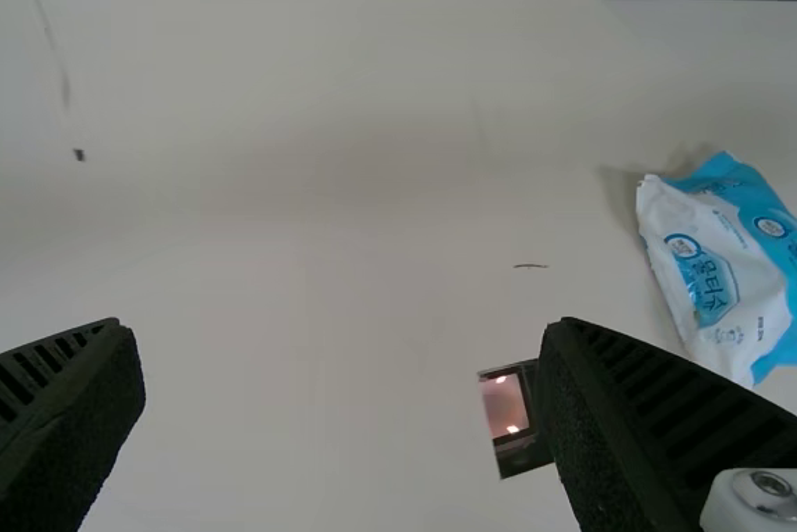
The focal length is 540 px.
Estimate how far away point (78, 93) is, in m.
0.280
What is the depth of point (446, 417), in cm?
29.7
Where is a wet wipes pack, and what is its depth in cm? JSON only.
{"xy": [733, 260], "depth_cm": 30.4}
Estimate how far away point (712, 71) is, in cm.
40.5
